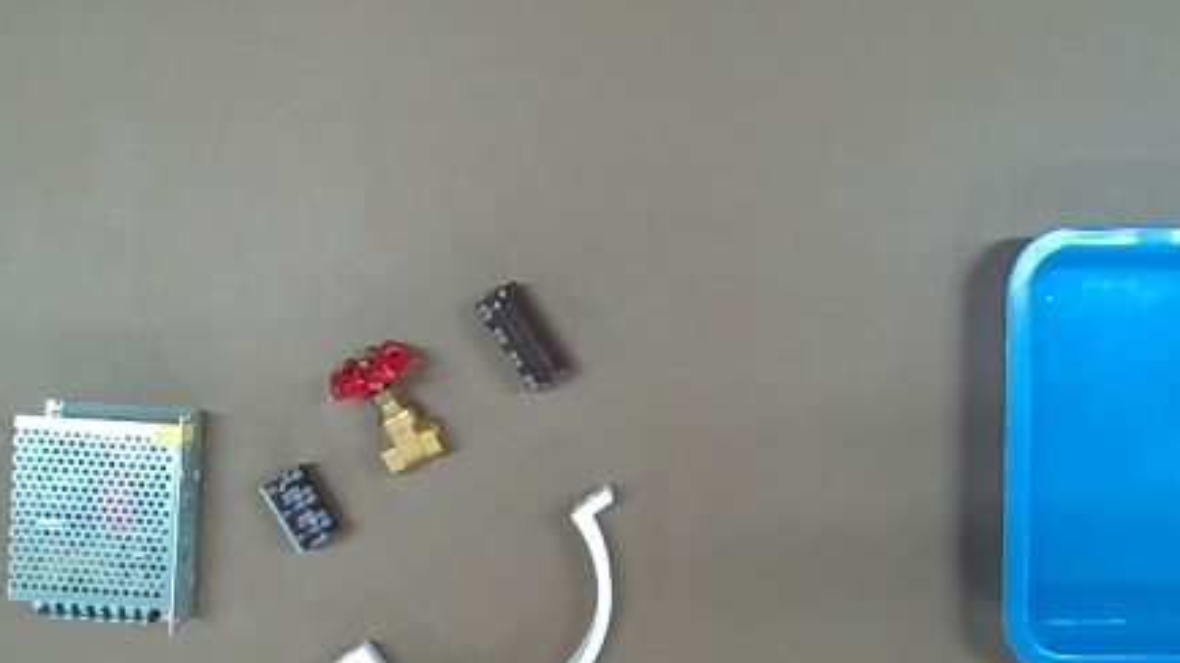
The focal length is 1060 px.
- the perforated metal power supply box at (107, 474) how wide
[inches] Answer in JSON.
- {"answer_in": 4.2}
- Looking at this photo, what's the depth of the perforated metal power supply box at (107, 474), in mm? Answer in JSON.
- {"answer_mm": 609}
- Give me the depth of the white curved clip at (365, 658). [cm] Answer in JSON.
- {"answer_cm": 63.2}
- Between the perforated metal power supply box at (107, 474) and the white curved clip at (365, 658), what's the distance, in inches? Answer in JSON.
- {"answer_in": 7.3}
